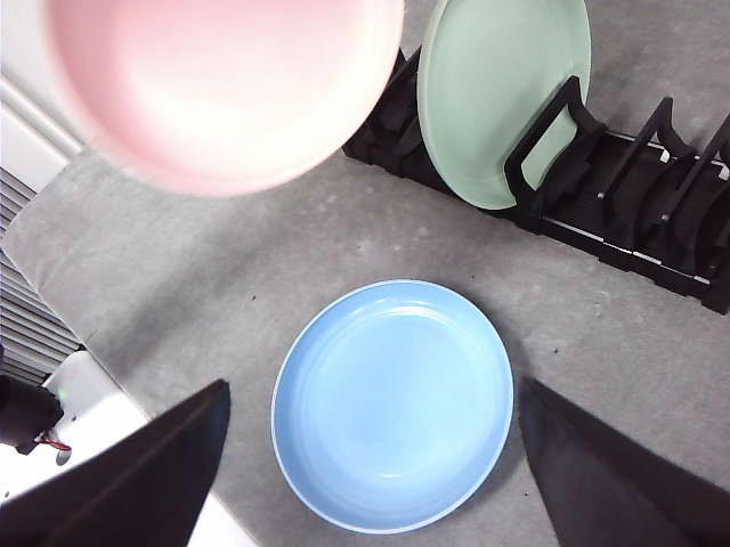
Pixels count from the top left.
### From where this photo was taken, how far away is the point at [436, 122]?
0.378 meters

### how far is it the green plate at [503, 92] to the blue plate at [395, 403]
0.274 meters

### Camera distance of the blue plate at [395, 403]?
0.411 meters

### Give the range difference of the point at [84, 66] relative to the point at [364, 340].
-0.169 meters

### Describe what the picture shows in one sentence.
A gripper's camera looks down at a grey surface with a blue plate lying flat, a pale green plate standing in a black rack, and a pink plate close to the camera at the top left.

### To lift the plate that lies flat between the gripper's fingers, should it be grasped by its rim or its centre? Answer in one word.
Rim

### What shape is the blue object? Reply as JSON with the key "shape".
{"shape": "round"}

